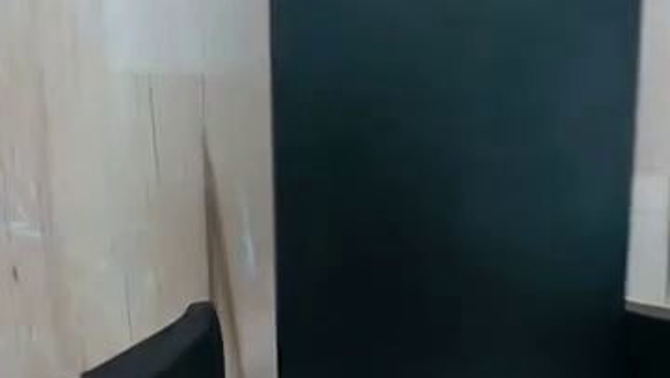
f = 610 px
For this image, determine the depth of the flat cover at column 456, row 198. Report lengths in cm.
8.3 centimetres
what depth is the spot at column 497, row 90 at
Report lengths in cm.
8.2 centimetres
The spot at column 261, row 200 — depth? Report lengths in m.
0.134 metres
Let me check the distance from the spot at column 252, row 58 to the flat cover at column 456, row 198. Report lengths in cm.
6.6 centimetres
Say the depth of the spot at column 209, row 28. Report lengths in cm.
13.0 centimetres
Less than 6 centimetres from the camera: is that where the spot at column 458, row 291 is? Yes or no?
no
